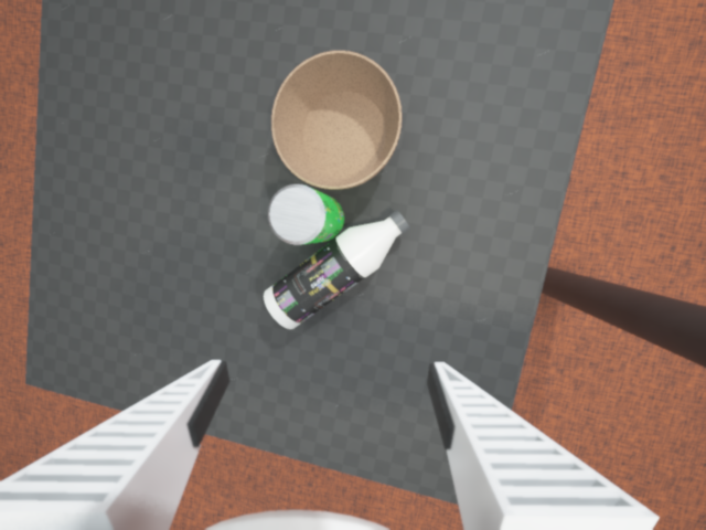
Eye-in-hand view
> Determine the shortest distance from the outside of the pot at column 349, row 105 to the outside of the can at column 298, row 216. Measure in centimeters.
approx. 0.6 centimetres
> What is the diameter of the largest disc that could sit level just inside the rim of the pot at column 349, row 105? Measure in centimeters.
approx. 15.5 centimetres
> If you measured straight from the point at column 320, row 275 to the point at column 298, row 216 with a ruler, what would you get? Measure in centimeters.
approx. 9.1 centimetres
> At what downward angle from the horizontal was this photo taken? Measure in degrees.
approx. 79°
